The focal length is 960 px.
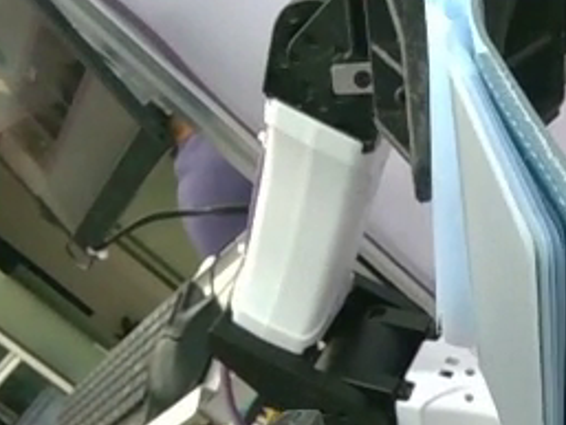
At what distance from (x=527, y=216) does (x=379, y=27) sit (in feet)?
0.46

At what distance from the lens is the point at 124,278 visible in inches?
188.14

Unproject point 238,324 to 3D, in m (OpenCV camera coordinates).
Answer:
(-0.023, 0.066, 0.569)

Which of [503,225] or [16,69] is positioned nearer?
[503,225]

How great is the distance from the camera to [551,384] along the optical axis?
16.8 cm

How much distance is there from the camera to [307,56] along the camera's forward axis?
1.371 ft

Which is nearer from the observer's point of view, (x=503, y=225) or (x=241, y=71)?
(x=503, y=225)

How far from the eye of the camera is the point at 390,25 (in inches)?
11.21

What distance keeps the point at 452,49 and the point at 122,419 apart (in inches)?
27.24

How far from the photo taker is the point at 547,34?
28.5 centimetres

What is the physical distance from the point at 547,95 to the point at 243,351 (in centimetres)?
31.3

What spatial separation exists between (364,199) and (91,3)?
0.40m

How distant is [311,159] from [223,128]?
36.6cm

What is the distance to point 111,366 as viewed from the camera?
0.95 m

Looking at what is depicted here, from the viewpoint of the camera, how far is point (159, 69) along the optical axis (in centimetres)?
82.5

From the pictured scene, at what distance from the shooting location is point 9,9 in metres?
0.73

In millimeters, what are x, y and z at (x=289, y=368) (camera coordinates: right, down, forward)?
(5, 90, 556)

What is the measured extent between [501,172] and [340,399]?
1.307 feet

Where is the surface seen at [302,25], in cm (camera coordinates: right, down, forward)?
(1.0, -7.6, 41.0)

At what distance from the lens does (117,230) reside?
89.9 centimetres
